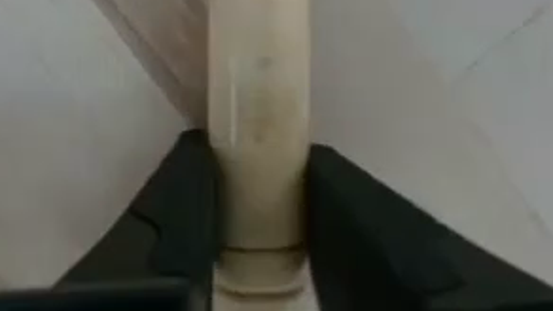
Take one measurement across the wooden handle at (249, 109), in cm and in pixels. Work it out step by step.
Real span ≈ 1.6 cm
Endpoints: (209, 109), (307, 109)
Span in the image = 307 − 209 = 98 px
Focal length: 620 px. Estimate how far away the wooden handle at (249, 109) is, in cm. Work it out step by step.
Depth = focal length × real span ÷ span in the image = 620 × 1.6 ÷ 98 = 10.1 cm
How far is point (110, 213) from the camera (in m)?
0.110
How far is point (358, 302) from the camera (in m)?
0.074
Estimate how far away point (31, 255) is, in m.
0.109
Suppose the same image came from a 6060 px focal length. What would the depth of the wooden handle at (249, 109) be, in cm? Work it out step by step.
Depth = focal length × real span ÷ span in the image = 6060 × 1.6 ÷ 98 = 98.9 cm
